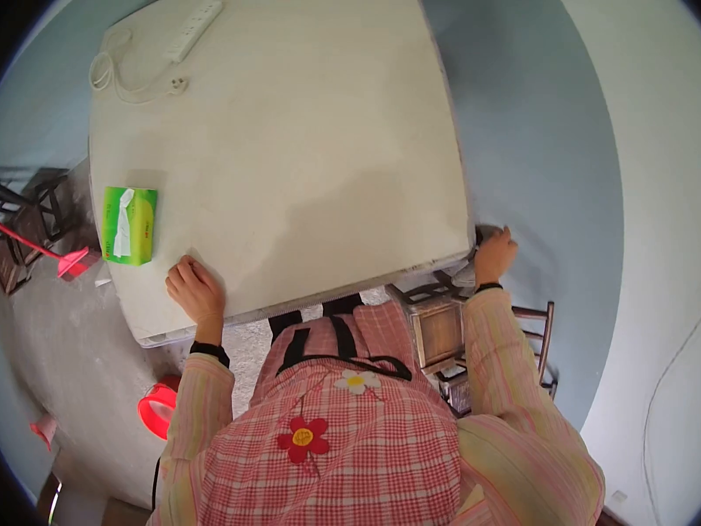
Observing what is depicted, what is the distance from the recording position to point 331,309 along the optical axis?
2.777 ft

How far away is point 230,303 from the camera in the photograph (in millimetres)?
479

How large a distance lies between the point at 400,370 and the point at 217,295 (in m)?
0.34

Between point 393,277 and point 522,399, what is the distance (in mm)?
384

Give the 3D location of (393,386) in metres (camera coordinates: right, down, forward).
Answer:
(0.043, 0.128, 0.255)

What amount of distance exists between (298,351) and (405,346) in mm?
195

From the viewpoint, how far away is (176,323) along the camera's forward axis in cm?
47.4

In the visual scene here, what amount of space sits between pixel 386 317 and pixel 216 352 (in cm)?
35.0

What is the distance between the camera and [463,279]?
612 mm

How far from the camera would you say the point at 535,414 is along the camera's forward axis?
0.18 metres

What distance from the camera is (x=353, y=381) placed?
262mm

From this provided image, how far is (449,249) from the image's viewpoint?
57.4 cm

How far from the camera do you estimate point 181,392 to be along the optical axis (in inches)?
11.75

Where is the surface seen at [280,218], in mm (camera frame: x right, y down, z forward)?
(-123, -77, 461)

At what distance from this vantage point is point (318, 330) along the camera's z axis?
0.53 metres

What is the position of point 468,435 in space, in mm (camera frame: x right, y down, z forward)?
(99, 149, 180)

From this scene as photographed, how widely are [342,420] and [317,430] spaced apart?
0.079ft

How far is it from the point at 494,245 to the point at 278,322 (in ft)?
2.98
